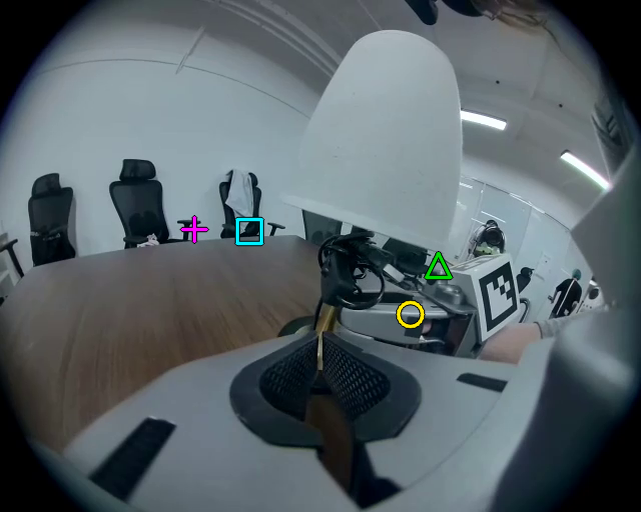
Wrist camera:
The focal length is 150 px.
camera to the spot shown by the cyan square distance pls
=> 5.4 ft
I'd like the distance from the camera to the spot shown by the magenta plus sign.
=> 4.1 ft
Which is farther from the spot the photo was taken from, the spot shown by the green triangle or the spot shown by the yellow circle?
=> the spot shown by the green triangle
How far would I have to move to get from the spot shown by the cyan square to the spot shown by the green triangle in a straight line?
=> 10.5 ft
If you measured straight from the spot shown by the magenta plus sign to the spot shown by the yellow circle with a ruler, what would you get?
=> 5.9 ft
